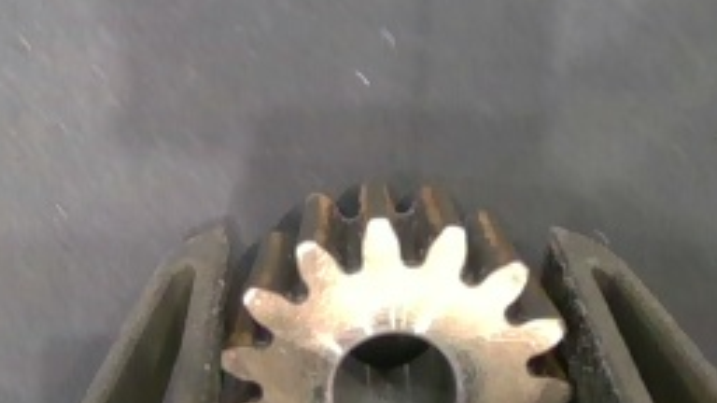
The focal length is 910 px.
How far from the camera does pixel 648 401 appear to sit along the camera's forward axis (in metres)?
0.089

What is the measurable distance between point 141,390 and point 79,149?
4.8 centimetres

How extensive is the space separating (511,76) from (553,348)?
0.124ft

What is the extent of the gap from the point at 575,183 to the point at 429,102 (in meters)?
0.023

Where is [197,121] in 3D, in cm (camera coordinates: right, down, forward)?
(-2.3, -1.1, 12.9)

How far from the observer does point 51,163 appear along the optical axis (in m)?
0.130

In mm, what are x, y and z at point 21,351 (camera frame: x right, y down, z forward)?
(-52, 23, 136)

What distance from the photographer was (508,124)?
5.04 inches

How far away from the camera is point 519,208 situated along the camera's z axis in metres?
0.130

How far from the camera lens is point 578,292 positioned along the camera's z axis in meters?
0.105

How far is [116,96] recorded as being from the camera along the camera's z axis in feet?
0.421

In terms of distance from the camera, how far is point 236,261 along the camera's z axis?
130 millimetres

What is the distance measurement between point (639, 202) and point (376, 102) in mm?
39

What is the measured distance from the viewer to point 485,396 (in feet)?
0.343

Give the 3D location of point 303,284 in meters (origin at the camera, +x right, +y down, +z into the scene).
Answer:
(-0.007, 0.010, 0.108)

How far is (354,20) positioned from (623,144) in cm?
4.0

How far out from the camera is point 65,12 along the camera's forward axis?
12.6 cm
